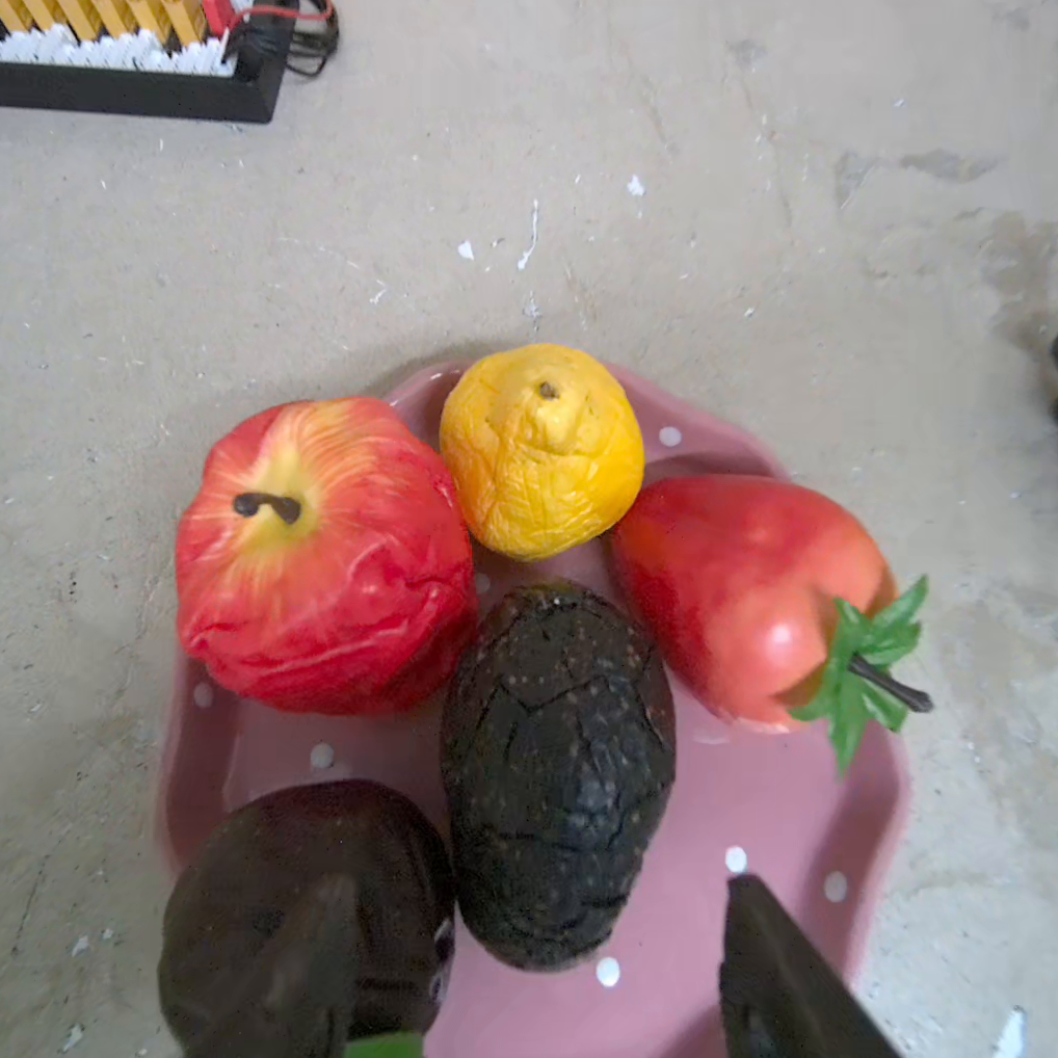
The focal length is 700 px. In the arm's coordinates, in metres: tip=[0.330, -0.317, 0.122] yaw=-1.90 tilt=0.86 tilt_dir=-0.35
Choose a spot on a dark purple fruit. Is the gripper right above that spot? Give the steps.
Dark purple fruit: at (278, 837)
Spot straight below the gripper: (531, 891)
Error right in the picture: about -0.051 m
Error up in the picture: about 0.009 m
Picture right, in the arm's axes = (cos(yaw), sin(yaw)) = (cos(-1.90), sin(-1.90)) = (-0.323, -0.946)
Picture up, in the arm's axes = (-sin(yaw), cos(yaw)) = (0.946, -0.323)
Move = error right * picture right + error up * picture up = -0.051 * (-0.323, -0.946) + 0.009 * (0.946, -0.323) = (0.025, 0.045) m
Goal = tip + move = (0.330, -0.317) + (0.025, 0.045) = (0.355, -0.272) m
Length of the move = sqrt(0.025^2 + 0.045^2) = 0.051 m
Lined up (within 0.02 m)? 0.051 >= 0.02, so no
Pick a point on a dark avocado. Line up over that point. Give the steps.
Dark avocado: at (553, 771)
Spot straight below the gripper: (531, 891)
Error right in the picture: about 0.004 m
Error up in the picture: about 0.020 m
Picture right, in the arm's axes = (cos(yaw), sin(yaw)) = (cos(-1.90), sin(-1.90)) = (-0.323, -0.946)
Picture up, in the arm's axes = (-sin(yaw), cos(yaw)) = (0.946, -0.323)
Move = error right * picture right + error up * picture up = 0.004 * (-0.323, -0.946) + 0.020 * (0.946, -0.323) = (0.018, -0.010) m
Goal = tip + move = (0.330, -0.317) + (0.018, -0.010) = (0.348, -0.327) m
Length of the move = sqrt(0.018^2 + (-0.010)^2) = 0.021 m
Lined up before the move (within 0.02 m)? 0.021 >= 0.02, so no
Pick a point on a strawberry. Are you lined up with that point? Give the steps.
Strawberry: at (745, 601)
Spot straight below the gripper: (531, 891)
Error right in the picture: about 0.049 m
Error up in the picture: about 0.056 m
Picture right, in the arm's axes = (cos(yaw), sin(yaw)) = (cos(-1.90), sin(-1.90)) = (-0.323, -0.946)
Picture up, in the arm's axes = (-sin(yaw), cos(yaw)) = (0.946, -0.323)
Move = error right * picture right + error up * picture up = 0.049 * (-0.323, -0.946) + 0.056 * (0.946, -0.323) = (0.037, -0.064) m
Goal = tip + move = (0.330, -0.317) + (0.037, -0.064) = (0.367, -0.381) m
Length of the move = sqrt(0.037^2 + (-0.064)^2) = 0.074 m
Lined up (within 0.02 m)? 0.074 >= 0.02, so no
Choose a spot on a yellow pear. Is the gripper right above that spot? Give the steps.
Yellow pear: at (545, 452)
Spot straight below the gripper: (531, 891)
Error right in the picture: about 0.003 m
Error up in the picture: about 0.090 m
Picture right, in the arm's axes = (cos(yaw), sin(yaw)) = (cos(-1.90), sin(-1.90)) = (-0.323, -0.946)
Picture up, in the arm's axes = (-sin(yaw), cos(yaw)) = (0.946, -0.323)
Move = error right * picture right + error up * picture up = 0.003 * (-0.323, -0.946) + 0.090 * (0.946, -0.323) = (0.084, -0.032) m
Goal = tip + move = (0.330, -0.317) + (0.084, -0.032) = (0.414, -0.349) m
Length of the move = sqrt(0.084^2 + (-0.032)^2) = 0.090 m
Lined up (within 0.02 m)? 0.090 >= 0.02, so no
